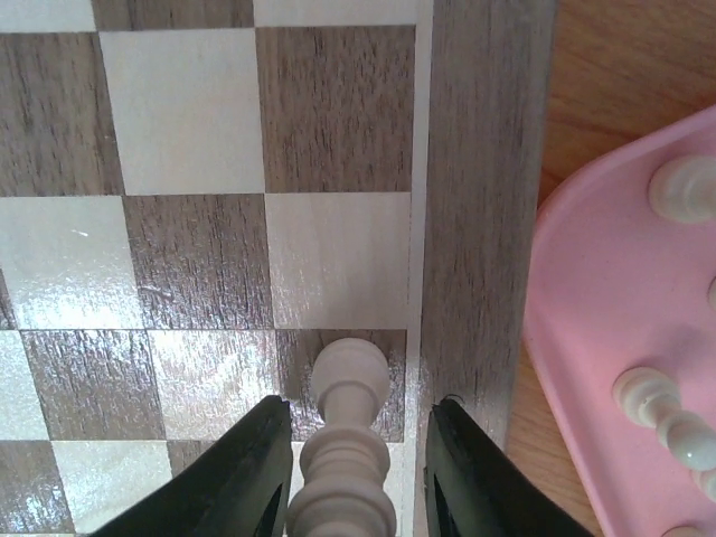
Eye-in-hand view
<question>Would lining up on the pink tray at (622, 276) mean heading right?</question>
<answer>yes</answer>
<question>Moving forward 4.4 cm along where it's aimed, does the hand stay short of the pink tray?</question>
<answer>no</answer>
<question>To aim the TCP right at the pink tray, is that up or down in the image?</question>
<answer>up</answer>
